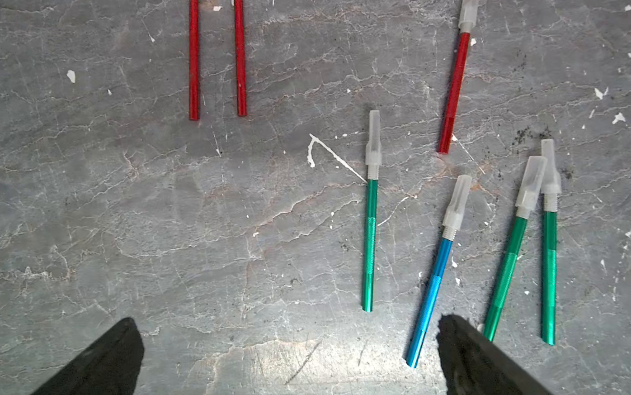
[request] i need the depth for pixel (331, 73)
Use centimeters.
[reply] 24.4
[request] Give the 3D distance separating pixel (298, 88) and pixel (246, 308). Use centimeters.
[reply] 16.8
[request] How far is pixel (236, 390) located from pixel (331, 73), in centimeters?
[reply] 24.3
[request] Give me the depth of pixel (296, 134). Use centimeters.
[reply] 24.2
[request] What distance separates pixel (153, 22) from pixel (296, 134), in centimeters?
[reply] 14.6
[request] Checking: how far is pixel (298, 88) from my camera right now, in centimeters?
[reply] 24.1
